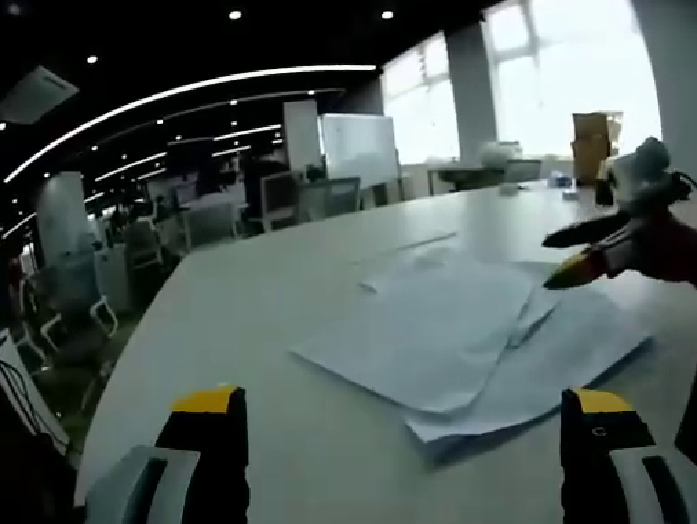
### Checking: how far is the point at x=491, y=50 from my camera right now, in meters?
about 2.24 meters

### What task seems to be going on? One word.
Tidying

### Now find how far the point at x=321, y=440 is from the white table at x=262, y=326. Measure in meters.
about 0.23 meters

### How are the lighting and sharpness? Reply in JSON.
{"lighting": "dim room with overexposed windows", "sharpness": "somewhat soft"}

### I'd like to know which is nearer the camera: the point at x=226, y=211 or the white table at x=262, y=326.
the white table at x=262, y=326

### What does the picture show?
A gripper's two yellow-tipped jaws are over a pale table with loose sheets of paper on it, with another gripper at the right and an office with chairs and a whiteboard behind.

